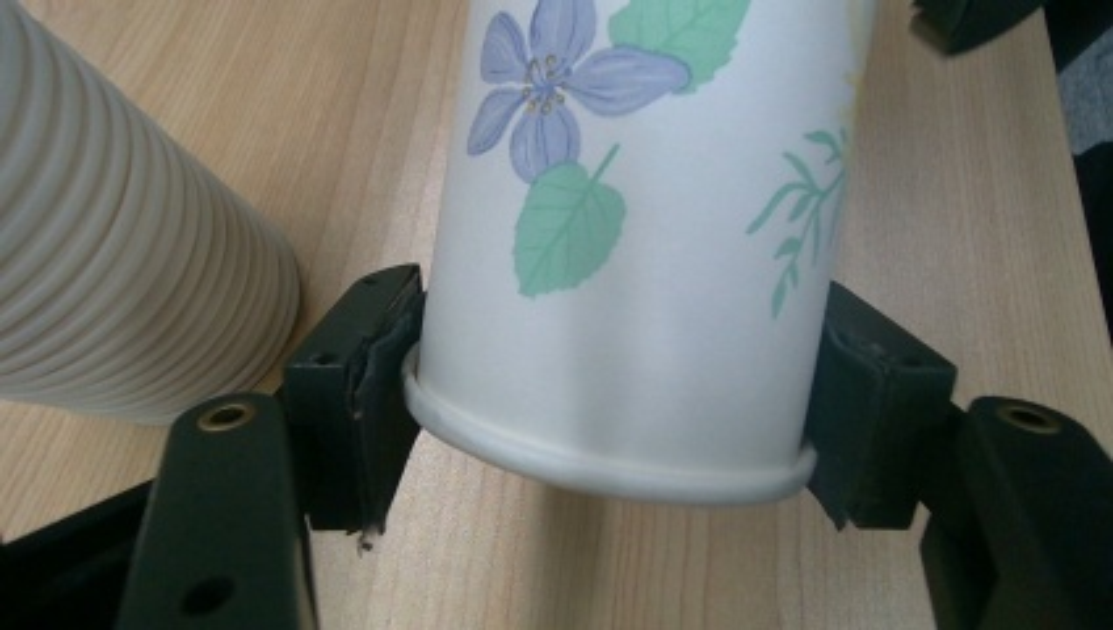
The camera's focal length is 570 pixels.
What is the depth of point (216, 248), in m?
0.139
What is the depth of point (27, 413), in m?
0.170
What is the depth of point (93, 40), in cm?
21.7
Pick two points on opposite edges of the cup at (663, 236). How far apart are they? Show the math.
True span: about 4.2 cm
Edges: (441, 207), (828, 259)
Span in the image = sqrt((828 - 441)^2 + (259 - 207)^2) = 390 px
